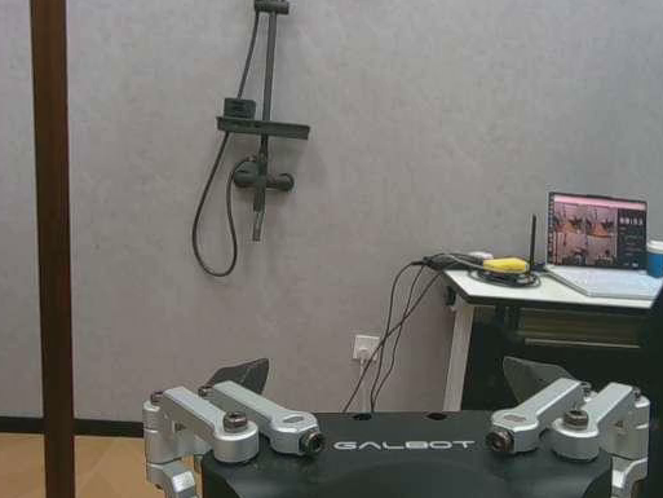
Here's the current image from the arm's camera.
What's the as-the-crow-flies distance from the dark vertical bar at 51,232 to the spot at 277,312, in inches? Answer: About 33.8 in.
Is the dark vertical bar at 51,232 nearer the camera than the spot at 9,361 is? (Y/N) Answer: Y
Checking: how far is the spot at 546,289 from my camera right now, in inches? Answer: That's 47.0 in.
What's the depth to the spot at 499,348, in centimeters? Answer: Somewhere near 140.2 cm.
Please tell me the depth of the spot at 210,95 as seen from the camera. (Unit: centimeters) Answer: About 141.0 cm from the camera.
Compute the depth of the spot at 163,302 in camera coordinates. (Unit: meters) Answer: 1.520 m, roughly.
